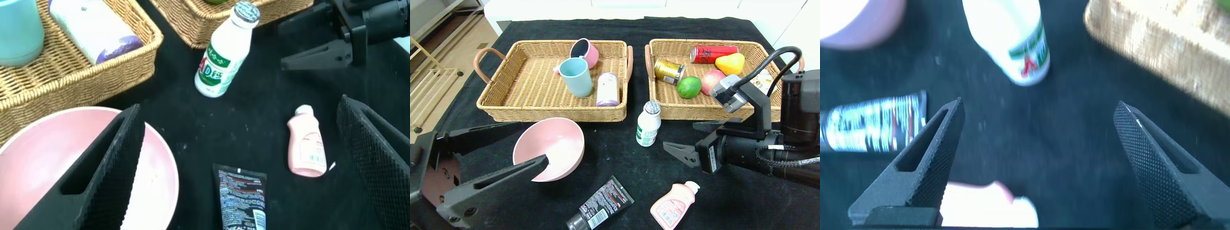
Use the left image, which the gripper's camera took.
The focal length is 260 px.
- Can the hand, opened 2 centimeters, get around the pale pink bottle at pixel x=305, y=142? Answer yes or no.
- No.
- Let me know the depth of the black tube at pixel x=240, y=208.
- Approx. 29.1 centimeters.
